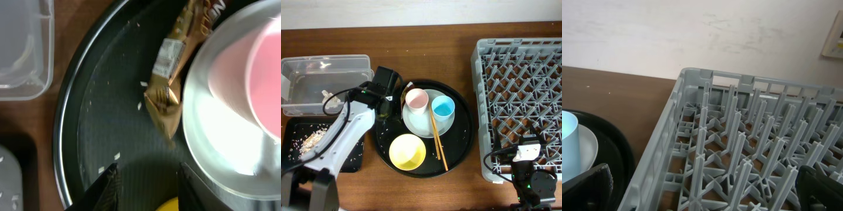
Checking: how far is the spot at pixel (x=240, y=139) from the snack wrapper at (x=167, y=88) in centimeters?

10.3 centimetres.

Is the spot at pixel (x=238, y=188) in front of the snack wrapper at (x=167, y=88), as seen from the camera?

No.

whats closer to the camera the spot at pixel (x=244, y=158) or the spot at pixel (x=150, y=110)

The spot at pixel (x=150, y=110).

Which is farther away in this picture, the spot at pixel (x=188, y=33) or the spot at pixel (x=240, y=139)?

The spot at pixel (x=240, y=139).

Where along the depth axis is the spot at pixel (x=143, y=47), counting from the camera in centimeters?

17.3 centimetres.

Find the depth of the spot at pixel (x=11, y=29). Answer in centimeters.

16.7 centimetres.

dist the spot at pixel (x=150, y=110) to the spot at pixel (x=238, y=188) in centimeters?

11.8 centimetres.

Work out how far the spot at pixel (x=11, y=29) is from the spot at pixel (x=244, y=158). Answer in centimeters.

25.0 centimetres.

